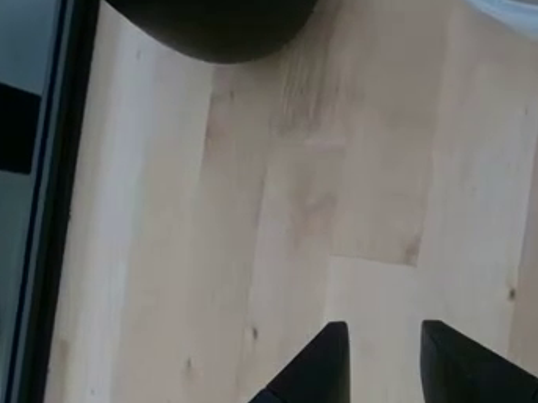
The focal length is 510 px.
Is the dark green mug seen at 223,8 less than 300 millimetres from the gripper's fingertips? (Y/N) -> Y
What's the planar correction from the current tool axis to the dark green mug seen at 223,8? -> left by 59 millimetres / up by 78 millimetres
